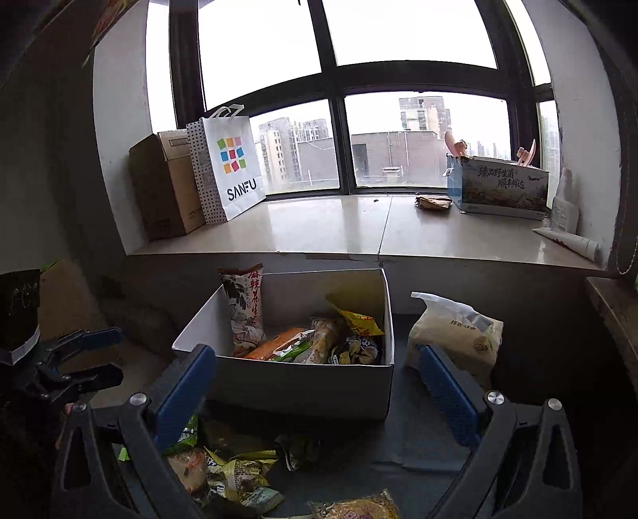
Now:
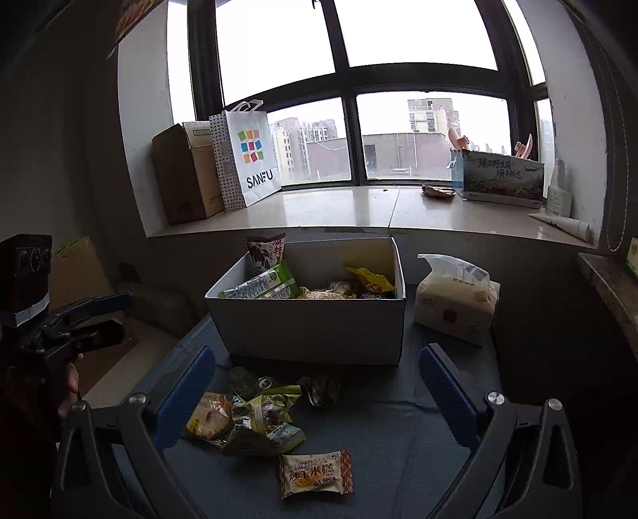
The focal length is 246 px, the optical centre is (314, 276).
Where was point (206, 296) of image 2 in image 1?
[174, 345]
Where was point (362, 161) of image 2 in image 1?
[351, 167]
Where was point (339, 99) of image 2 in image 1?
[326, 100]
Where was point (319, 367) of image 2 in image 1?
[299, 420]
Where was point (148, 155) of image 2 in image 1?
[126, 168]
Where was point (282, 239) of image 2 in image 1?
[258, 271]
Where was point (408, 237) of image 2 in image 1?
[400, 265]
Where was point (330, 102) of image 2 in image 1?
[316, 104]
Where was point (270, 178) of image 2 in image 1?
[253, 187]
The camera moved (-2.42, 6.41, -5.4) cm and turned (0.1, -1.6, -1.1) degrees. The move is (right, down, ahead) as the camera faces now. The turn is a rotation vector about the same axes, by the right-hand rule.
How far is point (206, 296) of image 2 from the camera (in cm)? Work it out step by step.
Same point in image 1: (174, 345)
Lens distortion: too large to triangulate
Depth ≈ 35.1 cm
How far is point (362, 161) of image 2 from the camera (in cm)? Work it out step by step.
Same point in image 1: (351, 167)
Lens distortion: too large to triangulate
Depth ≈ 94.0 cm
